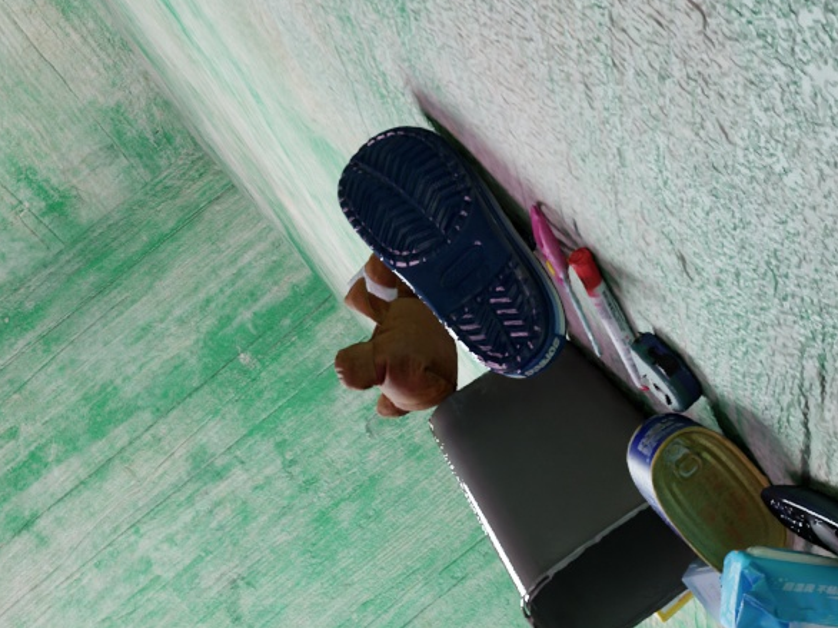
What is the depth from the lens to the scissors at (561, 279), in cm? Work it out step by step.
Opposite edges: (532, 205), (597, 355)
Physical size parallel to the image plane ~ 11.4 cm
Apparent size = sqrt((597 - 532)**2 + (355 - 205)**2) = 163 px
Focal length ~ 1310 px
Depth = focal length * physical size / apparent size = 1310 * 11.4 / 163 = 91.6 cm
